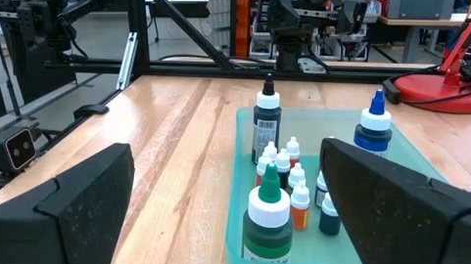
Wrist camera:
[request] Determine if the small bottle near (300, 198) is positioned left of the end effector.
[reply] No.
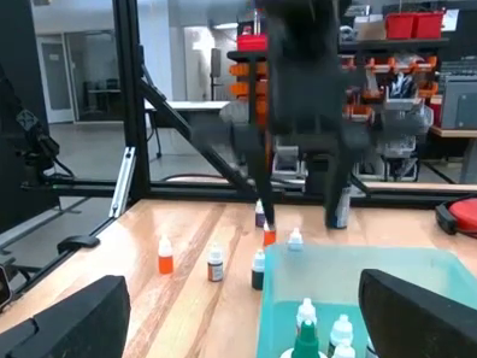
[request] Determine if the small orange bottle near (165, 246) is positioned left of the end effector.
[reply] Yes.
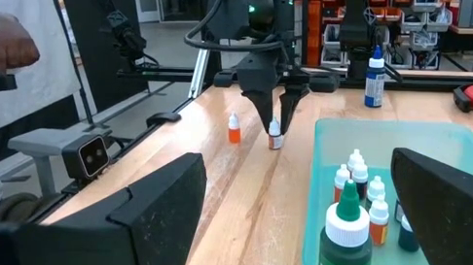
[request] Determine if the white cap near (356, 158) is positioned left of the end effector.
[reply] No.
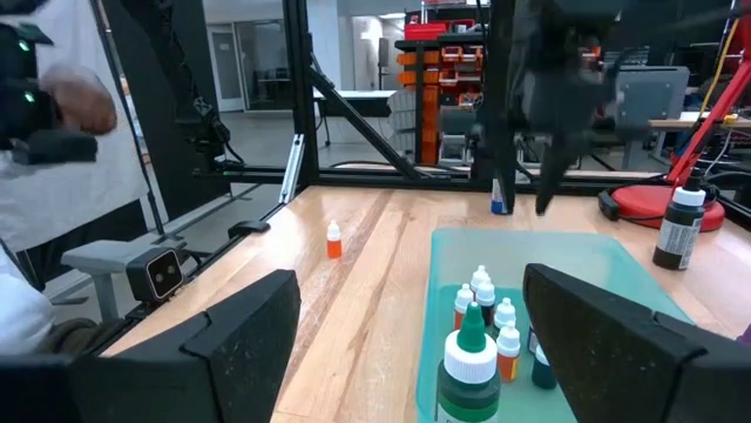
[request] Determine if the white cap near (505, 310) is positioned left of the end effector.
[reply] No.
